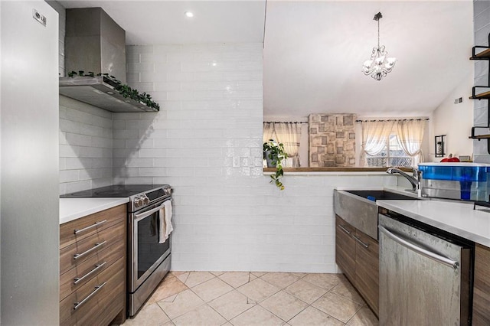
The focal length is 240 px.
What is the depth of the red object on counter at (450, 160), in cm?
173.0
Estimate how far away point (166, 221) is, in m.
2.225
